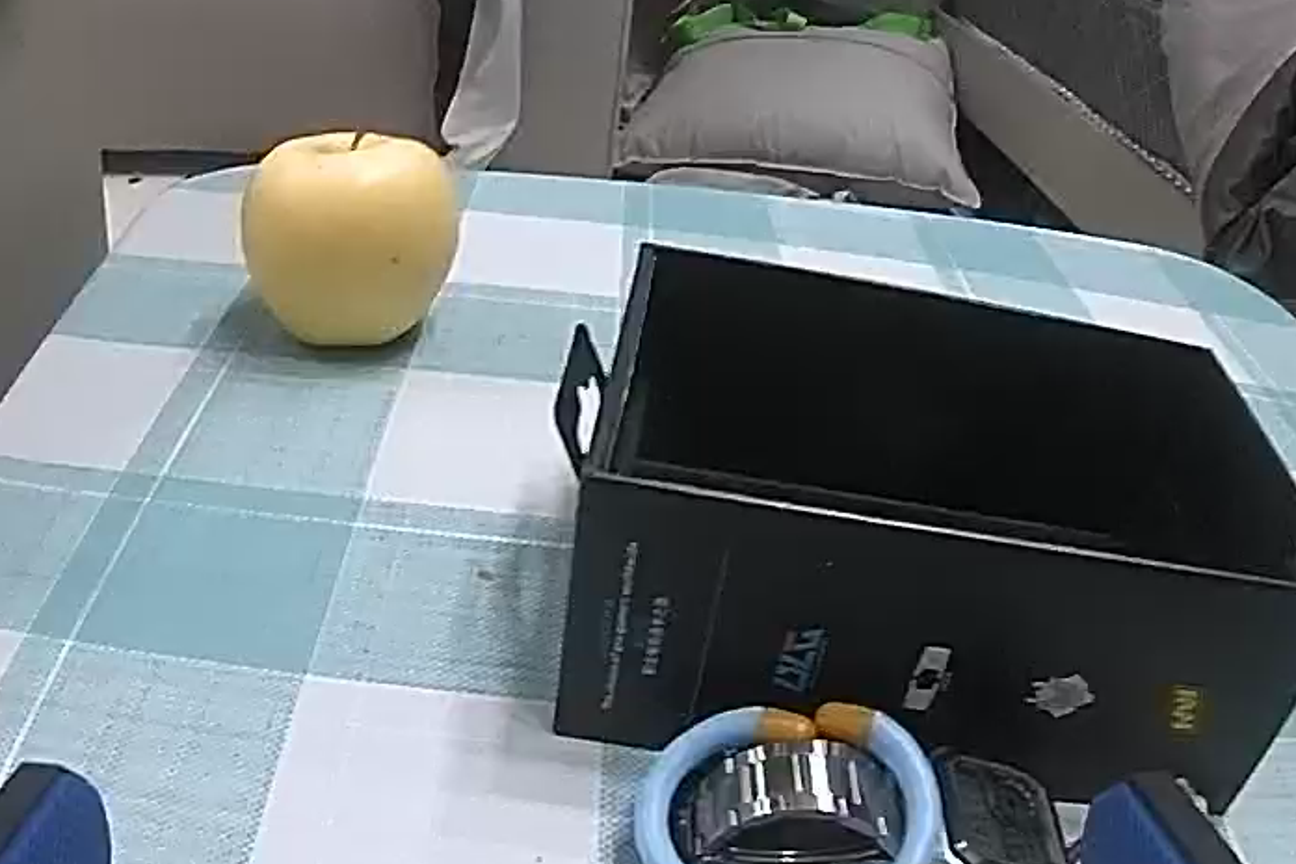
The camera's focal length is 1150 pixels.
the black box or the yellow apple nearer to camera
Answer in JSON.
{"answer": "black box"}

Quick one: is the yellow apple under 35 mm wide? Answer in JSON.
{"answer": false}

